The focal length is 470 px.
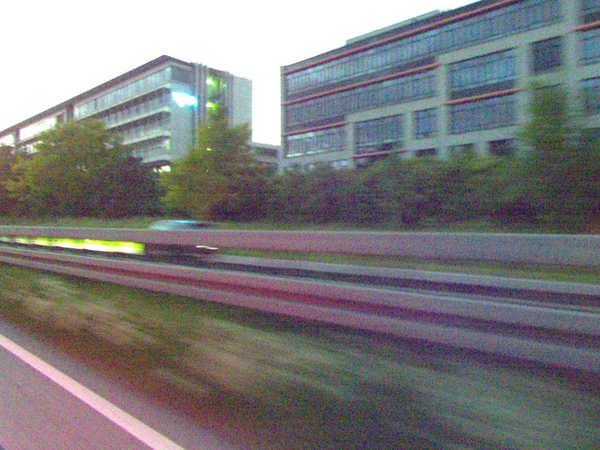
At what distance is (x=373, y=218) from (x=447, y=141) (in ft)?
37.1

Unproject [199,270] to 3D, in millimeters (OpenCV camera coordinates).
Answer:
(-2811, 1249, 13761)

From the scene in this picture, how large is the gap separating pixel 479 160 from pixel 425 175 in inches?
135

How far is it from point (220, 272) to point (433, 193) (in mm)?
18618

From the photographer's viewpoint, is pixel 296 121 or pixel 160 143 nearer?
pixel 296 121

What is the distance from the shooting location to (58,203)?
71488 millimetres

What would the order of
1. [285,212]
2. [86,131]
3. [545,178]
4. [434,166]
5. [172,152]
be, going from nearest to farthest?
[545,178], [434,166], [285,212], [86,131], [172,152]

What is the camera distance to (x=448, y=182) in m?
28.5

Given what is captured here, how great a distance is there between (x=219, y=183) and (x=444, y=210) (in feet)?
58.5

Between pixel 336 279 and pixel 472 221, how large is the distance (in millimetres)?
17431

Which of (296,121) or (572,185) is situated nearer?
(572,185)

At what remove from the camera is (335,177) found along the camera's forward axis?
37306mm

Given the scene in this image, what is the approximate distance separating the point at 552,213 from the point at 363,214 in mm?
13792

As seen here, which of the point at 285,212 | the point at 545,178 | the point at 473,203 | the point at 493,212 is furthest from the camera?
the point at 285,212

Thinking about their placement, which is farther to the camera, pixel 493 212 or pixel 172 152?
pixel 172 152

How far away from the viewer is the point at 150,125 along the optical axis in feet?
234

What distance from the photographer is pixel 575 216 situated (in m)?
19.7

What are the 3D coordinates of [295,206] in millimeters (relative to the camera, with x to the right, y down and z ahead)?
(-250, -1417, 36588)

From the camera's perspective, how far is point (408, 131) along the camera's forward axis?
4044 cm

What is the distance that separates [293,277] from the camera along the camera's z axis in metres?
11.7

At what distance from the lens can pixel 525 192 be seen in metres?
20.8

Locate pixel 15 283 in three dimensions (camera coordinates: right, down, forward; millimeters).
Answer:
(-4407, 882, 7843)

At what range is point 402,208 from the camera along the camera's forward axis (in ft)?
95.9
